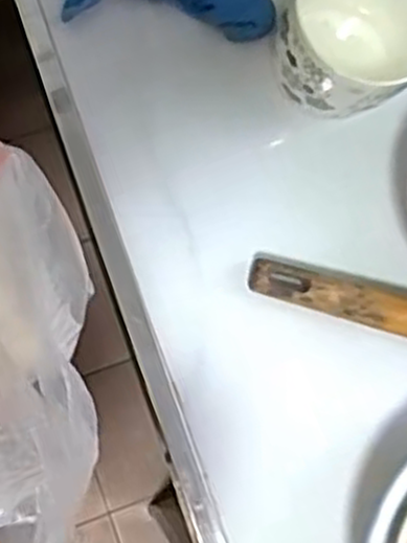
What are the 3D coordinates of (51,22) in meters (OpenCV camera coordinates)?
(-0.091, -0.150, 0.465)

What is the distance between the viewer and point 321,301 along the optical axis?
0.456m

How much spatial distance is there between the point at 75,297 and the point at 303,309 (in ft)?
0.498

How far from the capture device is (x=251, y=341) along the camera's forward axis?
1.549 ft

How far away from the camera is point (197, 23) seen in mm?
480

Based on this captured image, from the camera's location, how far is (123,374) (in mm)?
1282

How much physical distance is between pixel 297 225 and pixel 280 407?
10.4 centimetres

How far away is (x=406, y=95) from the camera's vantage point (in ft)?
1.652

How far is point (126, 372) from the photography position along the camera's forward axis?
4.207ft

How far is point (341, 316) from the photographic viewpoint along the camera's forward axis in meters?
0.458

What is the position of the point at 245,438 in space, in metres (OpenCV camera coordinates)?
(0.021, 0.091, 0.472)

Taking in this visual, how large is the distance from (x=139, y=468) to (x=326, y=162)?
87.2 cm

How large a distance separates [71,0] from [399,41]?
0.645ft

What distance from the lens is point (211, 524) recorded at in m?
0.451

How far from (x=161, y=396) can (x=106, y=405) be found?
2.689 feet

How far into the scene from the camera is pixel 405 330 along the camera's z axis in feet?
1.507

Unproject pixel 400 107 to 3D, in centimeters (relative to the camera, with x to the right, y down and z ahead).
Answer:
(11.9, -10.2, 50.3)
